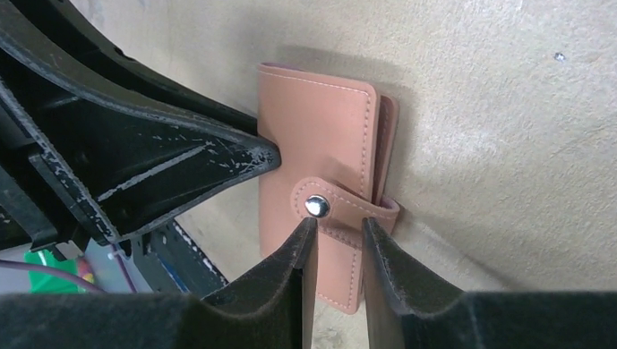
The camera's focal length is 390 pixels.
**Could you estimate how far the point at [208, 121] is from the camera (mm)? No need to be exact. Say it as you would aloud.**
one hundred seventy-four millimetres

**What's the camera depth reading for the point at [548, 109] (mm)? No need to be exact. Say it as you would aloud.**
one hundred eight millimetres

**Does the point at [157, 92] lie farther from the camera than the point at [531, 171]? (Y/N)**
Y

